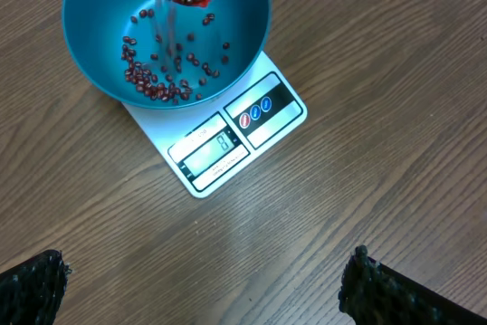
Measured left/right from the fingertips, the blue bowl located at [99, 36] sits 4.1 in left.
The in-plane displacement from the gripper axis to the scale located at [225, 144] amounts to 0.7 in right and 1.7 in down.
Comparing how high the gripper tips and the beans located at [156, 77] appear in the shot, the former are lower.
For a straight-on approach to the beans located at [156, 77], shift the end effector 2.1 in left and 0.8 in up.
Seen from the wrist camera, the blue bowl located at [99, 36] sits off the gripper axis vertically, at 2.3 in up.
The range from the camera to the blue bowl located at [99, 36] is 10.8 in.
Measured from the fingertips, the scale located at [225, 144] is 8.5 in away.
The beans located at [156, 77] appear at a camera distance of 11.6 in.
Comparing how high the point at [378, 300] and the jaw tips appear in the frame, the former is lower.
